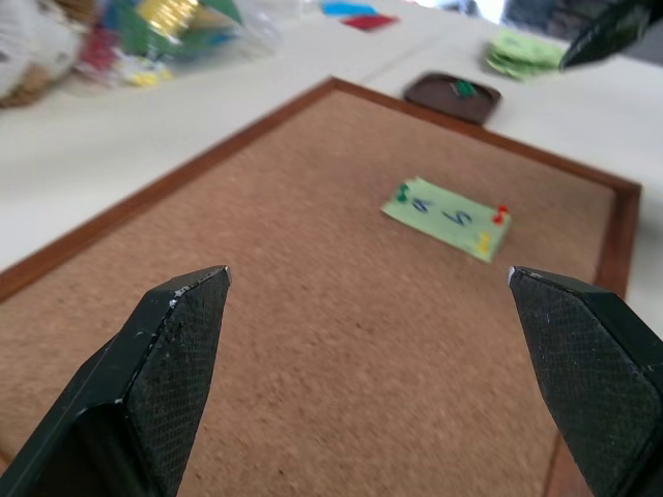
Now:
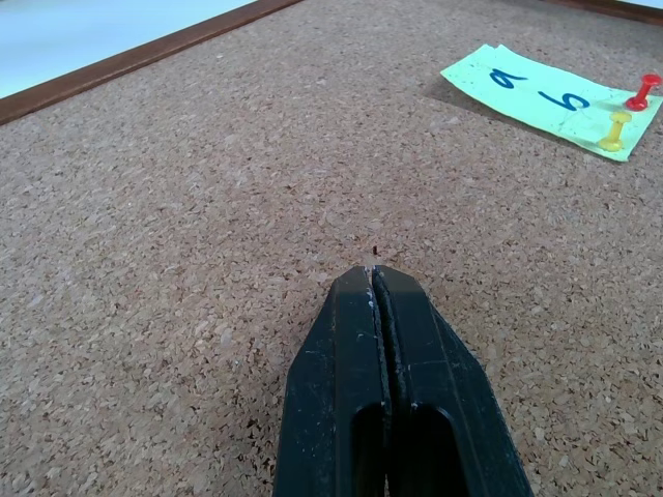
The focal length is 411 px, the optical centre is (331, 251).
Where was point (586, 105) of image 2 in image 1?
[470, 220]
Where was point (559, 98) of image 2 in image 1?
[454, 216]
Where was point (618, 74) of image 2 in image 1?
[490, 195]
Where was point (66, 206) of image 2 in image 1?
hidden
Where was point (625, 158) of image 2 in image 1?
[489, 259]
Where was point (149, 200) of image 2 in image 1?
hidden
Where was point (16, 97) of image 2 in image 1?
[96, 217]
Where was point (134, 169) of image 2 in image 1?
hidden
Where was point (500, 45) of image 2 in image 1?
[420, 171]
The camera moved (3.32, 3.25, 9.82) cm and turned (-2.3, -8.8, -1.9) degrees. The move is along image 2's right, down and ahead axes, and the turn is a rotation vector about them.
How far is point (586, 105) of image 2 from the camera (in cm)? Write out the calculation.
Match in image 1: (470, 220)
Lens distortion: small
Corrected for the turn = (470, 220) rotated by (2.3, 8.8, 1.9) degrees = (547, 207)
Disparity in y = 207 - 105 = 102 px
Pixels from centre = 207 - 251 = -44 px
Depth = (focal length × move down - pixels from centre × move ahead) / disparity = (411 × 3.25 - (-44) × 9.82) / 102 = (1335.75 - (-432.08)) / 102 = 1767.83 / 102 = 17.3 cm
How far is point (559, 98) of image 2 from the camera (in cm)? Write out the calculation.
Match in image 1: (454, 216)
Lens distortion: small
Corrected for the turn = (454, 216) rotated by (2.3, 8.8, 1.9) degrees = (529, 202)
Disparity in y = 202 - 98 = 104 px
Pixels from centre = 202 - 251 = -49 px
Depth = (focal length × move down - pixels from centre × move ahead) / disparity = (411 × 3.25 - (-49) × 9.82) / 104 = (1335.75 - (-481.18)) / 104 = 1816.93 / 104 = 17.5 cm
